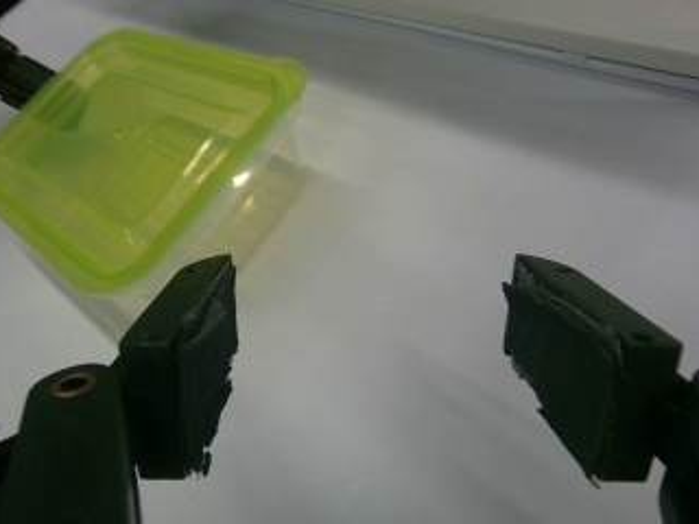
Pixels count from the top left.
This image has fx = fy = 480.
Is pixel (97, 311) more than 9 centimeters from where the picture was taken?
yes
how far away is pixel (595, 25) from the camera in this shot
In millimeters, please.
188
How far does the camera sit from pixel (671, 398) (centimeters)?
6.9
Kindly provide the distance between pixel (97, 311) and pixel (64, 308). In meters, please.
0.022
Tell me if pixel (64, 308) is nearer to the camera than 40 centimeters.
yes
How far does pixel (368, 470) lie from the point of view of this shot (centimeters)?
15.0
